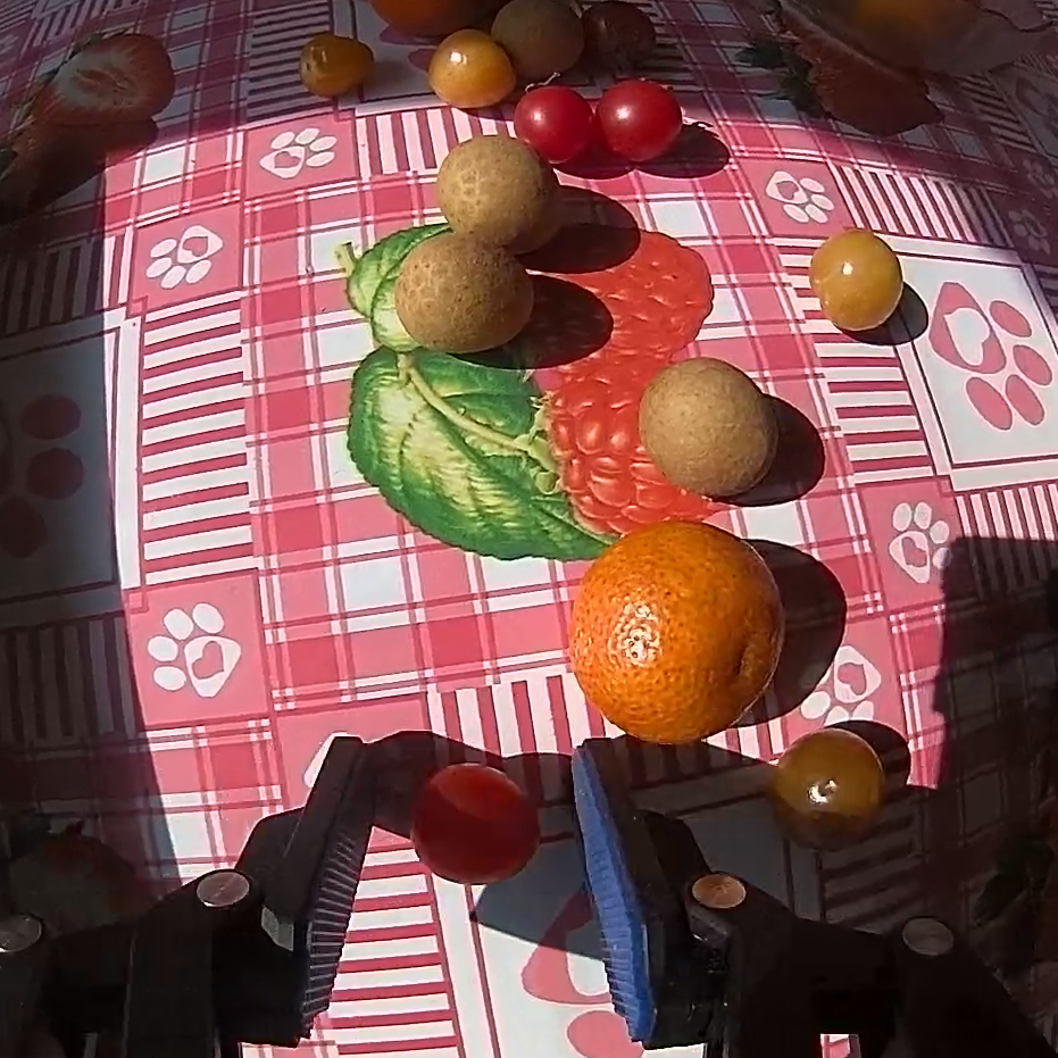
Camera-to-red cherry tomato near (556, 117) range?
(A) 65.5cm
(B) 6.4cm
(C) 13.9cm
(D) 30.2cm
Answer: C
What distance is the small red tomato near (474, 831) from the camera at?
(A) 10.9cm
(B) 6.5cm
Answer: A
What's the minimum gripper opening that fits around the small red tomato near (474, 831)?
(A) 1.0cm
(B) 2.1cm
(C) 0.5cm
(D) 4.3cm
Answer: B
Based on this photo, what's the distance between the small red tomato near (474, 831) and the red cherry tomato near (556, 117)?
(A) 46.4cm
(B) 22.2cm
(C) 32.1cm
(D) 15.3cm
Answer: D
